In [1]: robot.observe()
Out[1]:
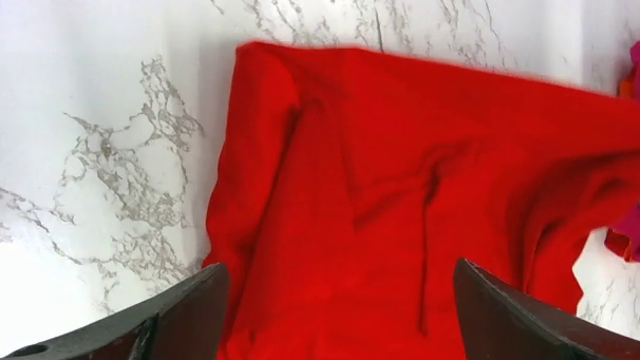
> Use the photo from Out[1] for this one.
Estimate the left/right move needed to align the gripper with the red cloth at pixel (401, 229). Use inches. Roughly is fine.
right 2 in
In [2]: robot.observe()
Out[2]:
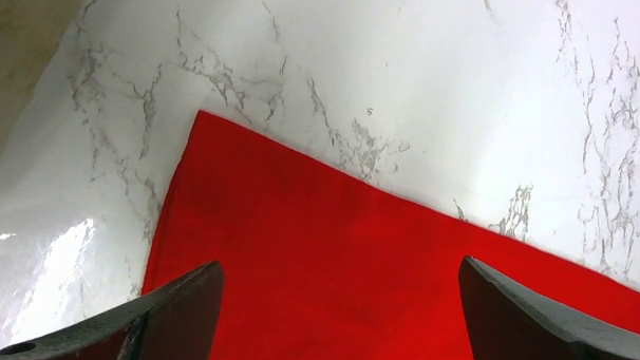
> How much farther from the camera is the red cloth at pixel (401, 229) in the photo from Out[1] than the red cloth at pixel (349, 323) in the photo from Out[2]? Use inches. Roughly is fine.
4 in
